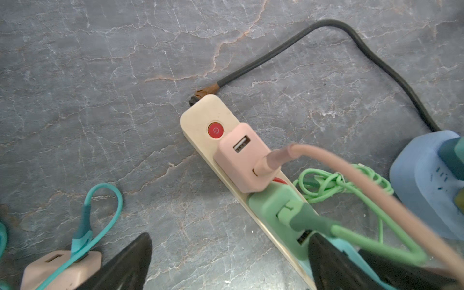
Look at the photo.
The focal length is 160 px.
The blue rounded socket block at <422, 181> doesn't move. Which way, right or left, does the pink USB charger block at <241, 160> need to travel in the image to reach it?
Answer: right
Does the pale green charger block at <271, 203> fall inside a 5 cm radius around the gripper's fingertips?
Answer: yep
What depth direction, closer to the camera or farther from it, takes the pale green charger block at <271, 203> to the blue rounded socket block at <422, 181>?
Answer: farther
Which is true of the blue rounded socket block at <422, 181> compared with the pink USB charger block at <241, 160>: it is farther from the camera, or it is closer to the camera?
Answer: farther
